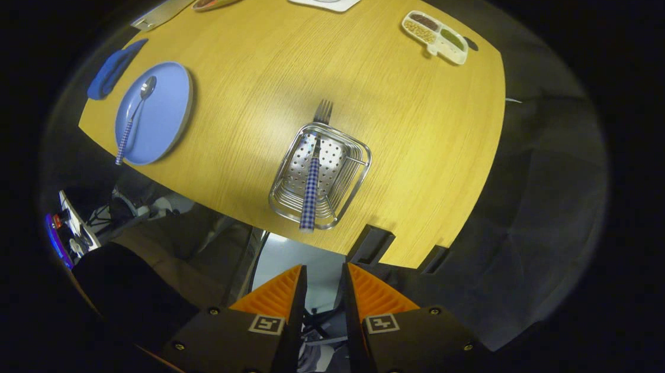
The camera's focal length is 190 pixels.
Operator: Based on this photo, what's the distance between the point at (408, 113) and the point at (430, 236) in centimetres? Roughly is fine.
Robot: 26 cm.
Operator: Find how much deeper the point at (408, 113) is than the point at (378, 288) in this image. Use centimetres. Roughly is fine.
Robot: 17 cm.
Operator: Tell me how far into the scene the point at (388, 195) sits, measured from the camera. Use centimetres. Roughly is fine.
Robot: 30 cm.
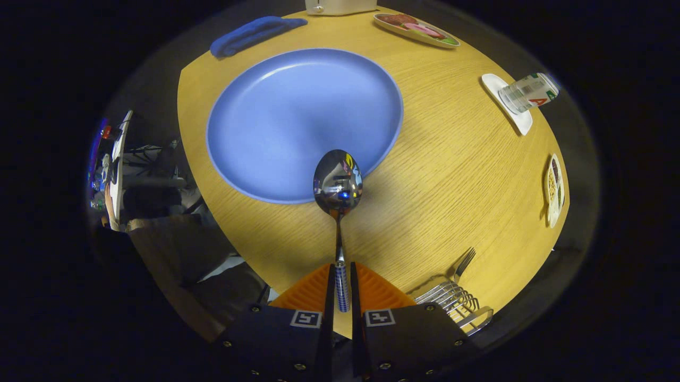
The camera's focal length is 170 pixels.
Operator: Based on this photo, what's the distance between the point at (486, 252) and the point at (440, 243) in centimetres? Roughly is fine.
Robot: 9 cm.
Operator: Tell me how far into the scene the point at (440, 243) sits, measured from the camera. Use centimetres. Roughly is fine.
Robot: 17 cm.
